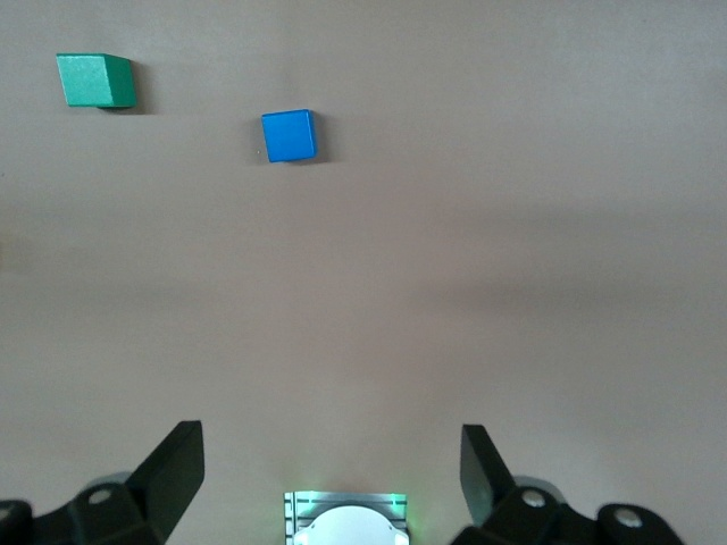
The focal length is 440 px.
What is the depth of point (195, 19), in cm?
46.3
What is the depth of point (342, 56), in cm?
47.6
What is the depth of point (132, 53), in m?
0.473
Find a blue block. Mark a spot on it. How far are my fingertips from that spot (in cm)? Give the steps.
Where the fingertips would meet: pixel (337, 434), depth ≈ 16.4 cm
Blue block: pixel (289, 131), depth ≈ 44.7 cm
Forward = object depth − fingertip depth = 44.7 − 16.4 = 28.3 cm
Right of the fingertips ≈ -6.8 cm
Down from the fingertips ≈ -20.6 cm
Distance = √(forward² + right² + down²) = √(28.3² + (-6.8)² + (-20.6)²) = 35.7 cm
